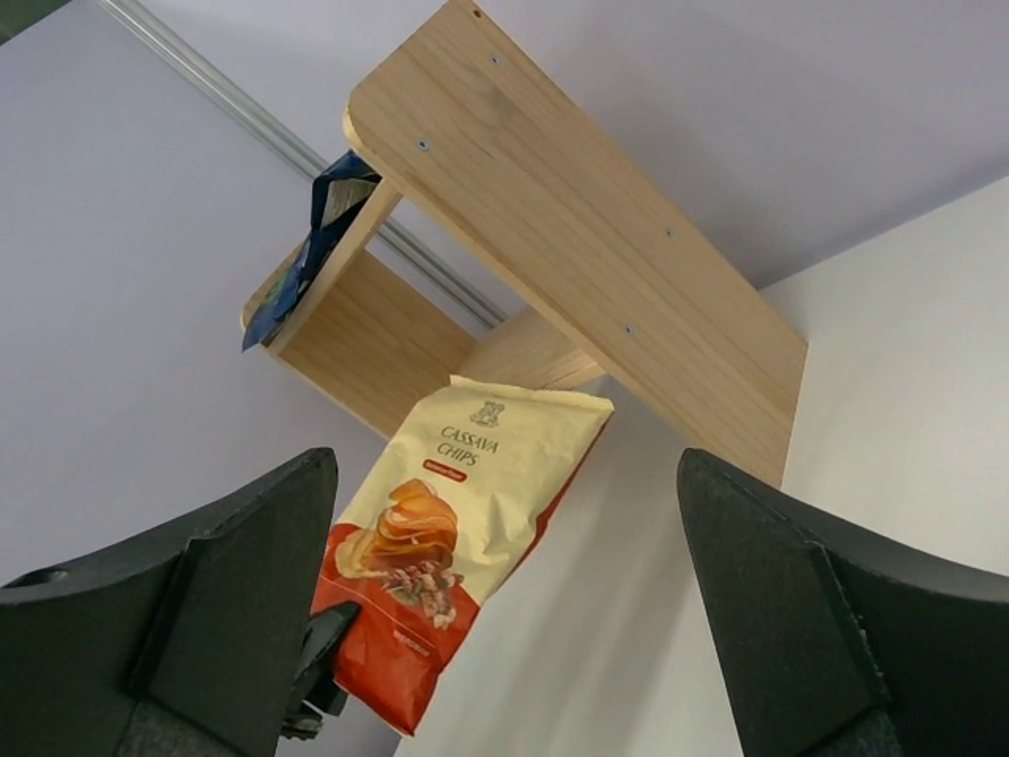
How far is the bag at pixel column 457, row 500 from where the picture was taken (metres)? Maybe 0.471 metres.
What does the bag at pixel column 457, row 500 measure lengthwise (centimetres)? My estimate is 26.4 centimetres.
